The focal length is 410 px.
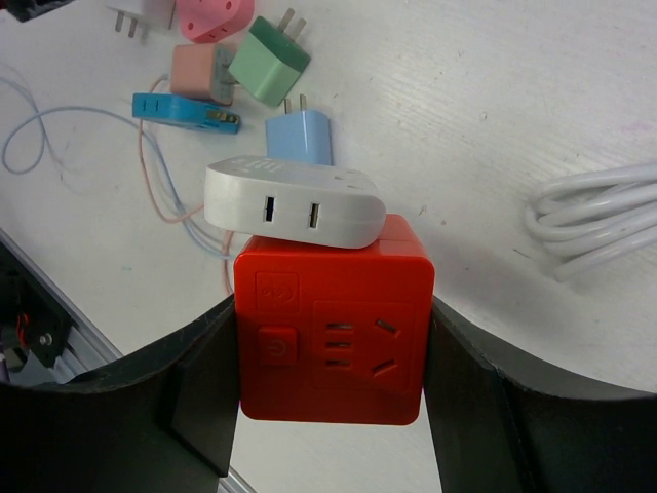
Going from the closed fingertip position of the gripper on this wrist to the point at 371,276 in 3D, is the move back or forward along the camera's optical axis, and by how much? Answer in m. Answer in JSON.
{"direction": "back", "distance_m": 0.034}

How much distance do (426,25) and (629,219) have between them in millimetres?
162

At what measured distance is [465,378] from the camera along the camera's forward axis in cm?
8.9

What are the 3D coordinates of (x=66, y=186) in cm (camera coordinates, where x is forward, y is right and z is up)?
(43.3, -29.3, 7.2)

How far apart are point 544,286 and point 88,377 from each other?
0.222 m

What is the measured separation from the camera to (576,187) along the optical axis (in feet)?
0.684

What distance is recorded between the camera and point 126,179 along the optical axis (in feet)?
1.261

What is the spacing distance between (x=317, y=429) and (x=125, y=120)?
1.075 ft

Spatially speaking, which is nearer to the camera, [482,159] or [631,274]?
[631,274]

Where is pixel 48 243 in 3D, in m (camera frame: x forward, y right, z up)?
(0.455, -0.328, 0.010)

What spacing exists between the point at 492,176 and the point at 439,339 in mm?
154

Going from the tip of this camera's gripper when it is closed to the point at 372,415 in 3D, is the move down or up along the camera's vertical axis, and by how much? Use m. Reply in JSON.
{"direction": "down", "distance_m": 0.034}

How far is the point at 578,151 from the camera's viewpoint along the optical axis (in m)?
0.214

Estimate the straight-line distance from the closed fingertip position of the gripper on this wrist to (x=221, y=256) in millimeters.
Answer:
208

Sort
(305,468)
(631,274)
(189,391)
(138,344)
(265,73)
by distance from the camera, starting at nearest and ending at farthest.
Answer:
(189,391)
(631,274)
(265,73)
(305,468)
(138,344)

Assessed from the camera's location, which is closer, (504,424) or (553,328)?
(504,424)

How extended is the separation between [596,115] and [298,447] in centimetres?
29.5

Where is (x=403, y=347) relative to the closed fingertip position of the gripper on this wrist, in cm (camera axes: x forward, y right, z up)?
(-2.8, 2.2, -1.1)

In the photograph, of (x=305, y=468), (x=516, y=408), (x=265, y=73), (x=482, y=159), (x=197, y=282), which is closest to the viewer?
(x=516, y=408)

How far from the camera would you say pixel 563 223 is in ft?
0.637

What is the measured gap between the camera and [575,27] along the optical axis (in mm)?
211

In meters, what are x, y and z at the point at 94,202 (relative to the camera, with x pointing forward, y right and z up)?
(0.410, -0.248, 0.051)

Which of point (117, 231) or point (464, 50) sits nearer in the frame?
point (464, 50)

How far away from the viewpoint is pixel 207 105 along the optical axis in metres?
0.284

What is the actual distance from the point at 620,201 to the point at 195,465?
19.4 centimetres

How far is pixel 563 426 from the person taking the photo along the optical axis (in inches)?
2.02

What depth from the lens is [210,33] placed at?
310 millimetres
